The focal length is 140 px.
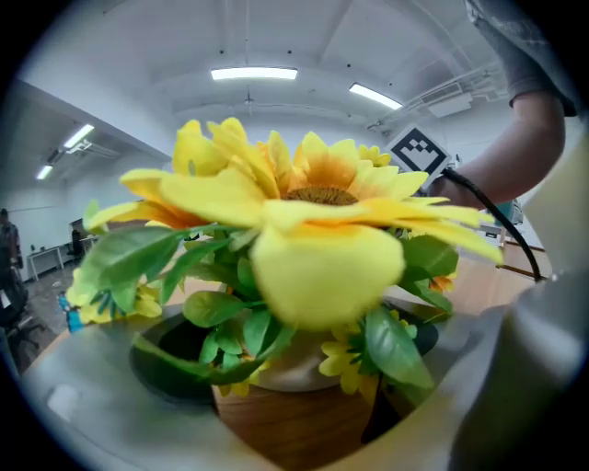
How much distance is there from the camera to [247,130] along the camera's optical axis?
2.619 m

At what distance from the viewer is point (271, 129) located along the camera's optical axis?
2735 millimetres

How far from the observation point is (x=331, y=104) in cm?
254.4

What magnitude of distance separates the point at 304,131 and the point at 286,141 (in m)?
0.532

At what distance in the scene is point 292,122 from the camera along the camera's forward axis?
9.201 feet

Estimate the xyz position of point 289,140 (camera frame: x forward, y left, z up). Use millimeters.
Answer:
(2889, 113, 2133)

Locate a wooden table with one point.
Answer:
[294,424]

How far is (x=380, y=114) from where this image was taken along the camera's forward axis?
2.698 meters

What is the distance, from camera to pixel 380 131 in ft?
11.147

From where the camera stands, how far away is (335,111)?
2632 millimetres

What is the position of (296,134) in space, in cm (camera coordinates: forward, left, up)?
(289.7, -6.0, 230.1)

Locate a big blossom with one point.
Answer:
(317,207)

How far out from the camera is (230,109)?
7.435 ft
